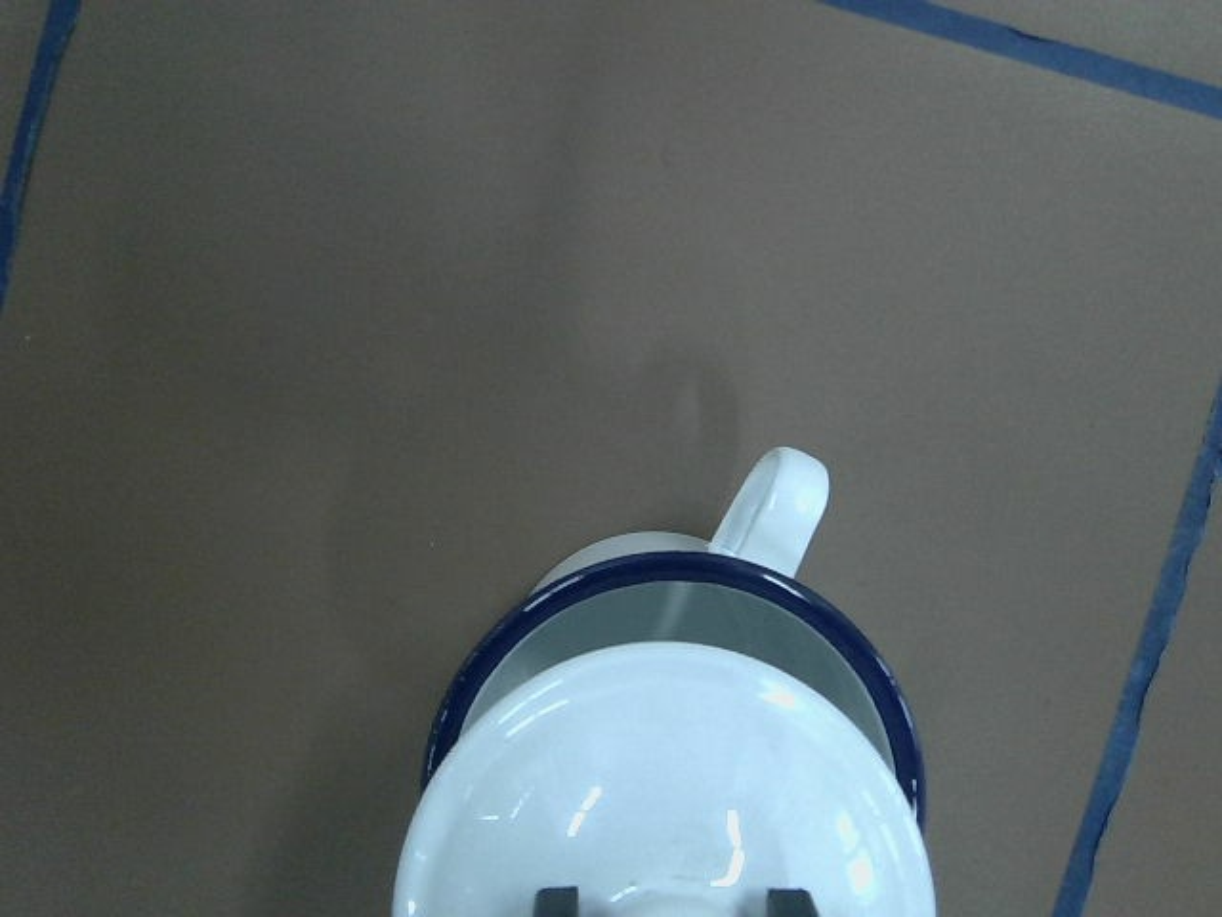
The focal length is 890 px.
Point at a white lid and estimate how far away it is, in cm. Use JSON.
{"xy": [669, 774], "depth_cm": 15.3}
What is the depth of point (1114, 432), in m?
0.290
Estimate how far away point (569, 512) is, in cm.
29.2
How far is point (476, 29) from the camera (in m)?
0.285
